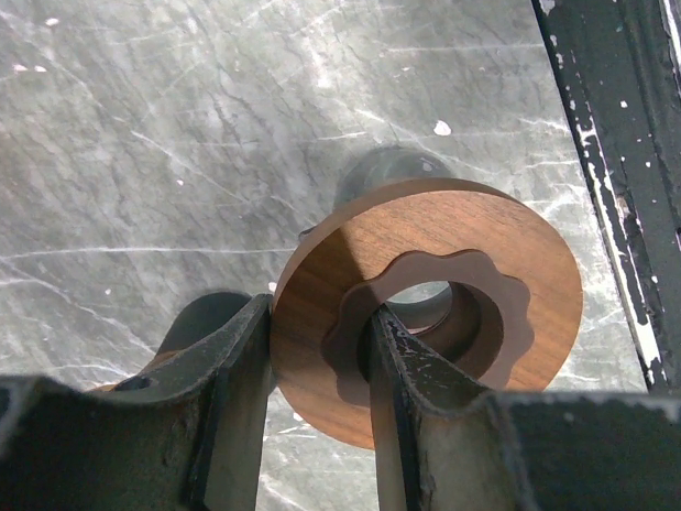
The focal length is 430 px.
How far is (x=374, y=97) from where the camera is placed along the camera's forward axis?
0.273 m

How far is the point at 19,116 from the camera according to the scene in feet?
0.980

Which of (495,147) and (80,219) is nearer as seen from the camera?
(495,147)

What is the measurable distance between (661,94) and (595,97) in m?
0.037

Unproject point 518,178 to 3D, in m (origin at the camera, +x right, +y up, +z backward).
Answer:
(0.116, 0.050, -0.279)

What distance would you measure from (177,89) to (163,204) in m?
0.079

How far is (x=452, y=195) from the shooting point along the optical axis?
0.387 ft

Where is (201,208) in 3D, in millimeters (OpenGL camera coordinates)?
(-98, 33, -305)

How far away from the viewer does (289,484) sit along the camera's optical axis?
1.202 ft

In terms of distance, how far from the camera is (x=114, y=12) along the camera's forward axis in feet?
0.898

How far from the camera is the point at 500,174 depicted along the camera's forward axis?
0.915ft

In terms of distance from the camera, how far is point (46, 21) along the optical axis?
27.9 centimetres

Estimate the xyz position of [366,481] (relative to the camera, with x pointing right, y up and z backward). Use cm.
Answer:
(2.2, -18.9, -35.8)

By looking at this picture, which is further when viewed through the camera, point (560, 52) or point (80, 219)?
point (80, 219)

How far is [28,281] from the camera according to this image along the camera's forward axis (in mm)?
335

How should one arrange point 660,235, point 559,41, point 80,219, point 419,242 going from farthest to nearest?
point 80,219, point 660,235, point 559,41, point 419,242

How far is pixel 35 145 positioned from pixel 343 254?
0.294 m

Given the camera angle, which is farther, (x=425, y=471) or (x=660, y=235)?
(x=660, y=235)

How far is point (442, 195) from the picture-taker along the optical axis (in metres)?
0.118

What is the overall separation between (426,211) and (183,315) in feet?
0.786

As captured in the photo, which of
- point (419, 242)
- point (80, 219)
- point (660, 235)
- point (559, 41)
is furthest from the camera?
point (80, 219)

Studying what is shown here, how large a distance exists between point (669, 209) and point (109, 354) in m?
0.420

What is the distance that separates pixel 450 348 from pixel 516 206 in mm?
57
